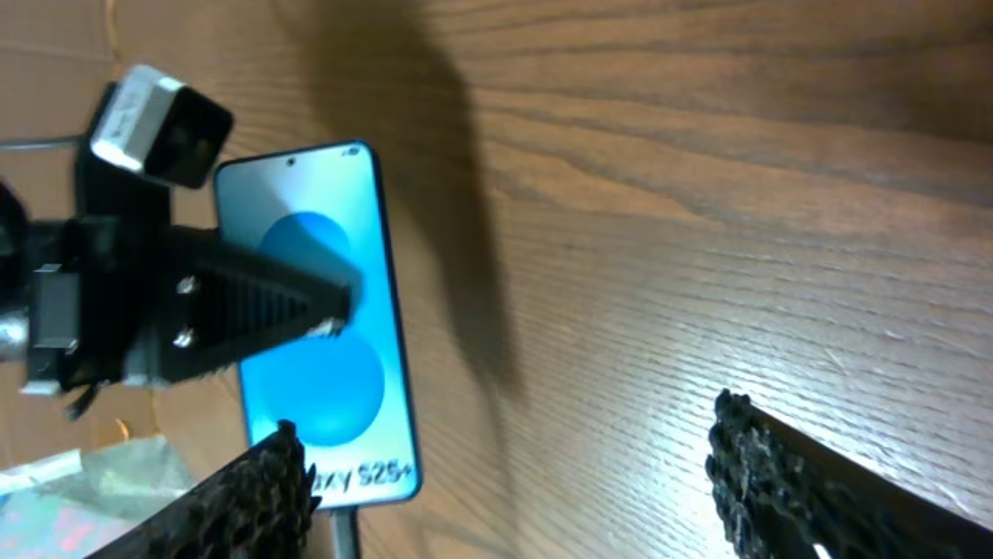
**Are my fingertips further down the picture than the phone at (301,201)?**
yes

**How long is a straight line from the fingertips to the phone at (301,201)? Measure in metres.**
about 0.163 meters

